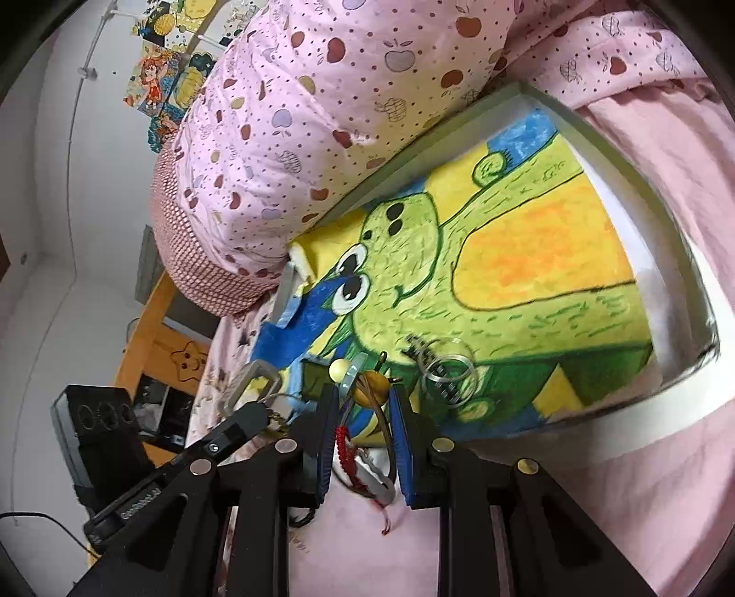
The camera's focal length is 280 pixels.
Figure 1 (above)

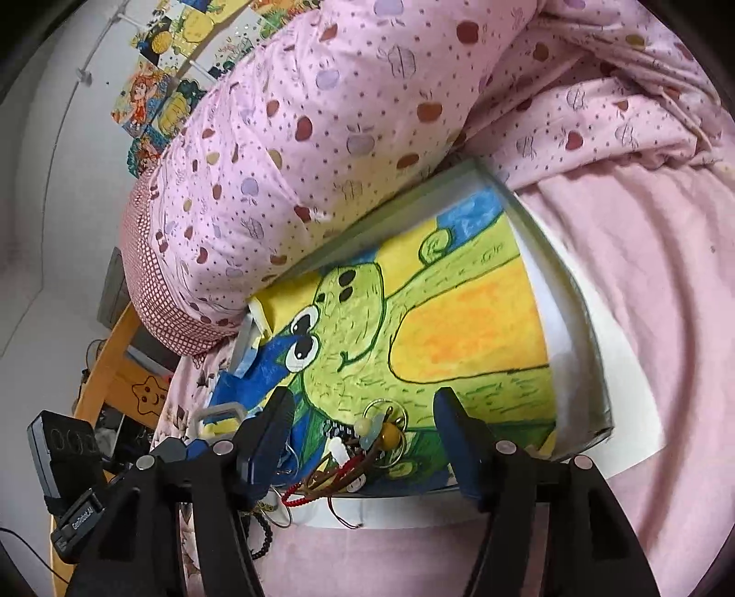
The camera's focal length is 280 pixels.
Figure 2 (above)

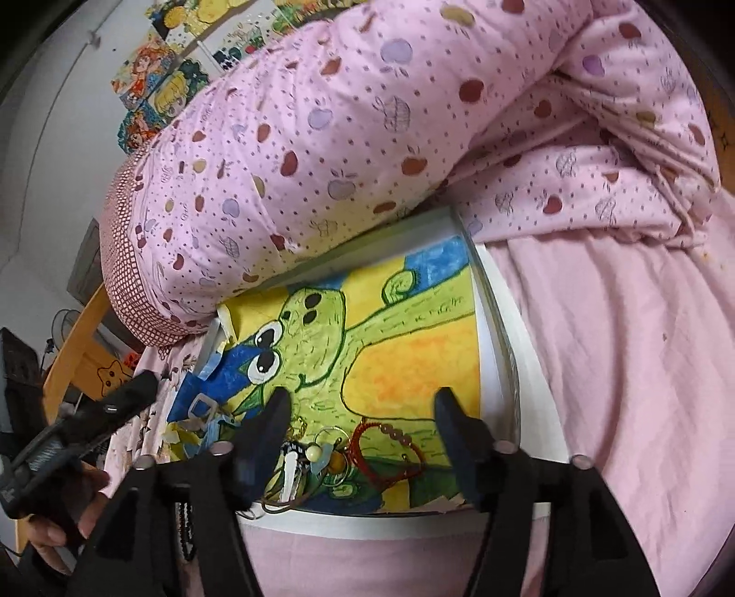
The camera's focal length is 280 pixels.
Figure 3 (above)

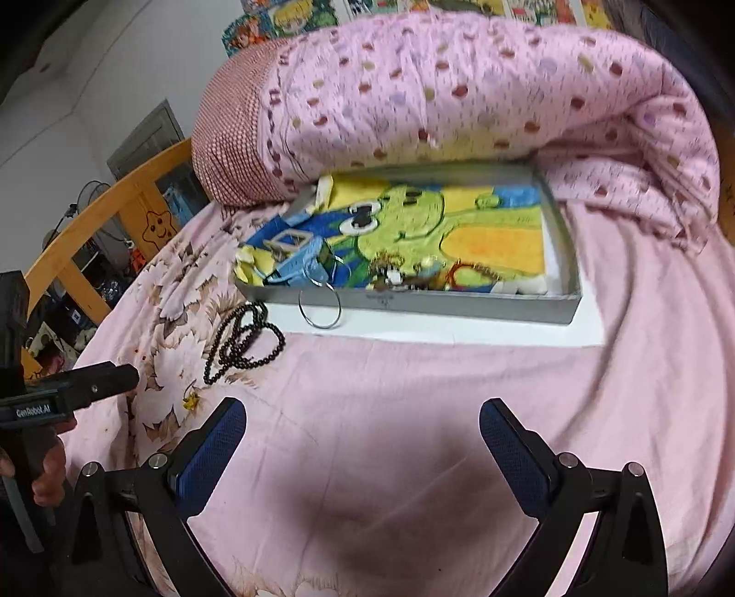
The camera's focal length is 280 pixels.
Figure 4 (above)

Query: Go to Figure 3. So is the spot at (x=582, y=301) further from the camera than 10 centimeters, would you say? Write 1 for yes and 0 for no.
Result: 1
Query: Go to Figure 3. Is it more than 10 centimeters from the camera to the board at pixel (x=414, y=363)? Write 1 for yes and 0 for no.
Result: 1
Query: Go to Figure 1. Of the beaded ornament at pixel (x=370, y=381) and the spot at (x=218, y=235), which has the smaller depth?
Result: the beaded ornament at pixel (x=370, y=381)
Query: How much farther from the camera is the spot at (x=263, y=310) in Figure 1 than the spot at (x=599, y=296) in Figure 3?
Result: 33.0 centimeters
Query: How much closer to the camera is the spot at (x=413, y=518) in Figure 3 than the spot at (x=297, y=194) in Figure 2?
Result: 6.4 centimeters
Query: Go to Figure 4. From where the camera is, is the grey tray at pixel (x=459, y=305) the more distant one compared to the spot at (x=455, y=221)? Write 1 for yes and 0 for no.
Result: 0
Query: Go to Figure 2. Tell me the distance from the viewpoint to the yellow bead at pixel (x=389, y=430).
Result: 15.7 centimeters
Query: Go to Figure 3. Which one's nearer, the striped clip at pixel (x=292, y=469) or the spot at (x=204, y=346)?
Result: the striped clip at pixel (x=292, y=469)
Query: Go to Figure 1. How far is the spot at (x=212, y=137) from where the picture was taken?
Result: 25.8 centimeters
